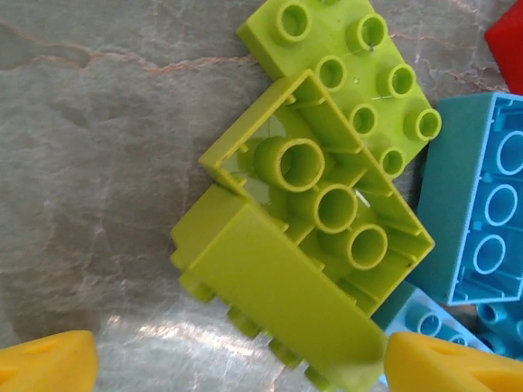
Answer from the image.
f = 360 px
Looking through the camera, the long light blue lego at 473,202 is about eleven centimetres away.
Looking through the camera, the small light blue lego at 504,321 is about thirteen centimetres away.
Looking through the camera, the lime green studded plastic brick at 235,256 is about eight centimetres away.
Measured along its longest side, the lime green studded plastic brick at 235,256 is about seven centimetres.
